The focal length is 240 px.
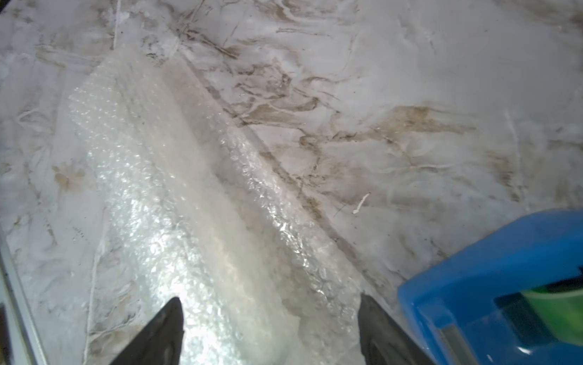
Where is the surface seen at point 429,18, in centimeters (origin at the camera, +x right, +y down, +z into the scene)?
(11.4, -12.8, 20.3)

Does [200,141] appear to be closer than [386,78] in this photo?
No

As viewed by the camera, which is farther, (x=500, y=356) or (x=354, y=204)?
(x=354, y=204)

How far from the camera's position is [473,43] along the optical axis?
193mm

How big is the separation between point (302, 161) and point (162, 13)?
0.822ft

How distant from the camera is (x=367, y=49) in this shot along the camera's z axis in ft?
0.686

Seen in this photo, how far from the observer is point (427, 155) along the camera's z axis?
0.607ft

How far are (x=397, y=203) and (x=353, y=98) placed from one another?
3.44 inches

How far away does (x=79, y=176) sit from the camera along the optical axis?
0.249 meters

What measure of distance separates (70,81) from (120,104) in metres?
0.171

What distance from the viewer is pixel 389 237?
7.09 inches

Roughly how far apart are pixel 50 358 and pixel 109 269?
0.099m

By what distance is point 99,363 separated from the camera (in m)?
0.205

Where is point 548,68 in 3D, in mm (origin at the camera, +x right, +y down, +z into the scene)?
(180, -75, 181)

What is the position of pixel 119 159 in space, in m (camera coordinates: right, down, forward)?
(-0.146, -0.018, 0.186)

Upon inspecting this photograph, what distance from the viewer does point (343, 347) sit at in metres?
0.173

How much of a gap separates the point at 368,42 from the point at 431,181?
0.400ft

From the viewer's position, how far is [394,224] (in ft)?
0.594

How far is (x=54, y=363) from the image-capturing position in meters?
0.213

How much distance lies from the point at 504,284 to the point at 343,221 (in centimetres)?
9.0

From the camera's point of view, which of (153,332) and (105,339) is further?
(105,339)

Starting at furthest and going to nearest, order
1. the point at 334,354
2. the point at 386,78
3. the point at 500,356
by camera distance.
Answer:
the point at 386,78, the point at 334,354, the point at 500,356

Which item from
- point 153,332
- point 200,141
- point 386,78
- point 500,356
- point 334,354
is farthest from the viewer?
point 200,141
